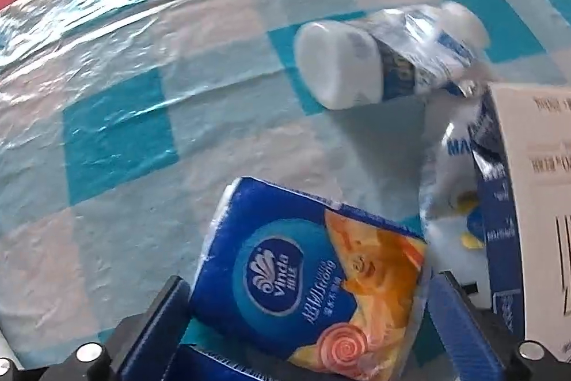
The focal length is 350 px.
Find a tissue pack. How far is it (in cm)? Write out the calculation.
Position in the image: (307, 278)
Edge pixels: (288, 360), (335, 203)
Size in the image = √((335 − 288)² + (360 − 203)²) = 164 px
Real size ≈ 5.6 cm
Depth = focal length × real size ÷ size in the image = 350 × 5.6 ÷ 164 = 12.0 cm
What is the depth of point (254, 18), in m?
0.18
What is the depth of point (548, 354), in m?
0.07
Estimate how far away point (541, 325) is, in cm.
8.1
